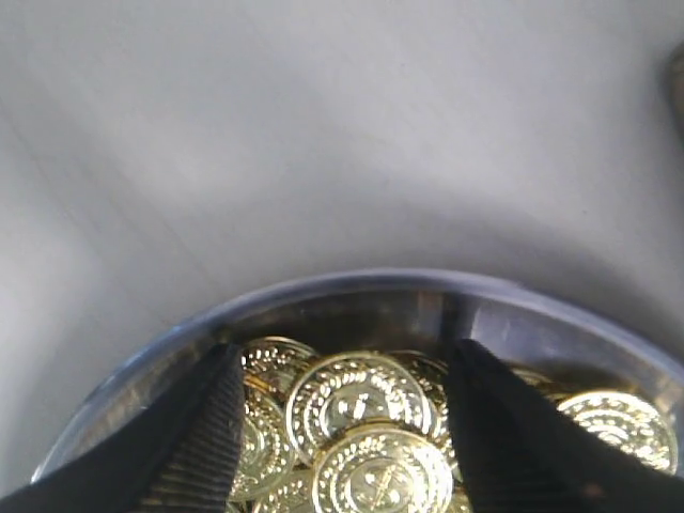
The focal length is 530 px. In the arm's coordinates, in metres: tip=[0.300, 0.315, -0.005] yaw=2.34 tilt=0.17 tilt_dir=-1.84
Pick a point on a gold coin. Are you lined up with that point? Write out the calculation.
Gold coin: at (353, 399)
Going straight down, the gripper lands at: (347, 383)
Gap right in the picture ≈ 0.001 m
Gap up in the picture ≈ -0.004 m
Picture right, in the arm's axes = (cos(yaw), sin(yaw)) = (cos(2.34), sin(2.34)) = (-0.696, 0.718)
Picture up, in the arm's axes = (-sin(yaw), cos(yaw)) = (-0.718, -0.696)
Move = gap right × picture right + gap up × picture up = 0.001 × (-0.696, 0.718) + (-0.004) × (-0.718, -0.696) = (0.002, 0.004) m
Target = tip + move = (0.300, 0.315) + (0.002, 0.004) = (0.302, 0.319) m
Length of the move = √(0.002² + 0.004²) = 0.004 m
Lined up (within 0.02 m)? 0.004 < 0.02, so yes
